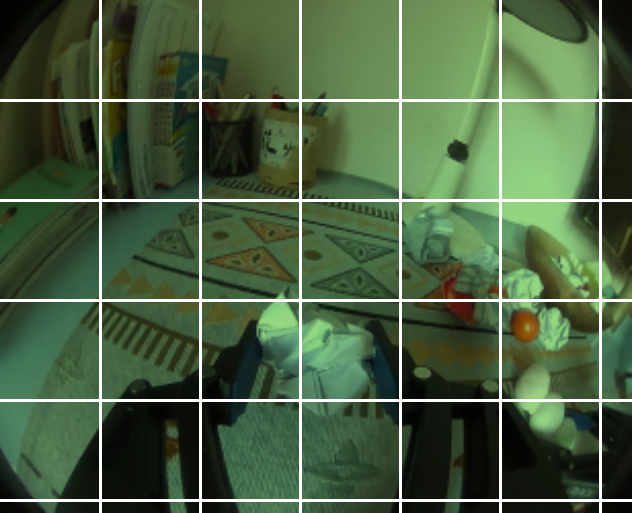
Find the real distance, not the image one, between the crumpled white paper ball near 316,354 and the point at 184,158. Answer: 36.0 centimeters
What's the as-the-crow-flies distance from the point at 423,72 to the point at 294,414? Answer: 48.0 centimeters
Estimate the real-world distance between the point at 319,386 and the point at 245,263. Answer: 14.9 centimeters
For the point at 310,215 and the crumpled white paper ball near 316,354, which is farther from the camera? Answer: The point at 310,215
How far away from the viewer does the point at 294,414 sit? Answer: 12.3 centimeters
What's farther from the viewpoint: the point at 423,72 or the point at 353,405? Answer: The point at 423,72
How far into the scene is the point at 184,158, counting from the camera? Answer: 31.6 centimeters
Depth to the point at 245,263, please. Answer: 21.8 centimeters
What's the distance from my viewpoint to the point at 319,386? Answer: 9.3 centimeters
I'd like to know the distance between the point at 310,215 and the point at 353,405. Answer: 23.2 centimeters
